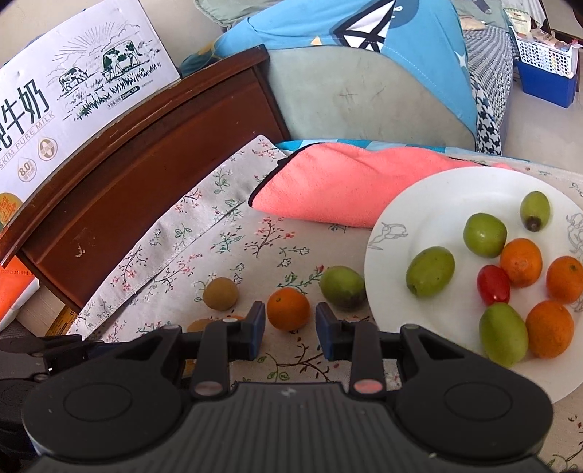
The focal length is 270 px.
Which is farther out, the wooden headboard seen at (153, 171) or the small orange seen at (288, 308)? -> That's the wooden headboard.
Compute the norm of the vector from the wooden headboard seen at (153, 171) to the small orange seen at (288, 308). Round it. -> The distance is about 27 centimetres.
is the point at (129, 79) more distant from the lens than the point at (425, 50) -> Yes
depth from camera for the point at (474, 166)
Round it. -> It's about 21 centimetres away.
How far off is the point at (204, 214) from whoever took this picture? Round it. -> About 35 centimetres.
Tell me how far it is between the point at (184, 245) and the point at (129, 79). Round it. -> Roughly 26 centimetres.
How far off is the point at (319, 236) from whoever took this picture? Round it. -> 25 centimetres or so.
